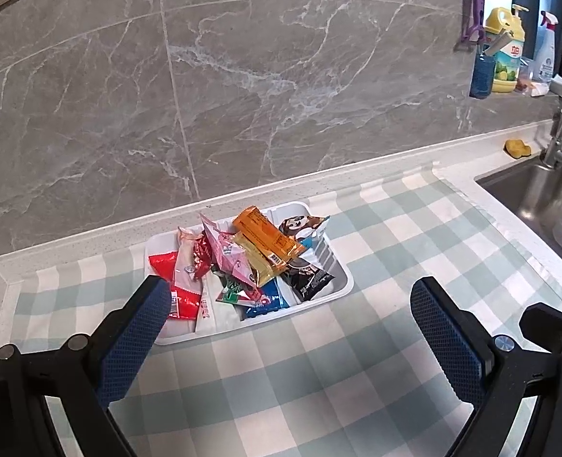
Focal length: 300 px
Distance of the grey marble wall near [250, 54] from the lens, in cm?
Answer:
34.2 centimetres.
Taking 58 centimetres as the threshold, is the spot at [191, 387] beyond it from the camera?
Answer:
No.
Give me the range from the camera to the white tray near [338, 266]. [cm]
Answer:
39.8 centimetres.
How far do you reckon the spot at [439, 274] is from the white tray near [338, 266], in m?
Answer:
0.161 metres.
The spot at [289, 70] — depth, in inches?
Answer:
14.8 inches.
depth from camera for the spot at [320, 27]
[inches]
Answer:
13.5 inches.
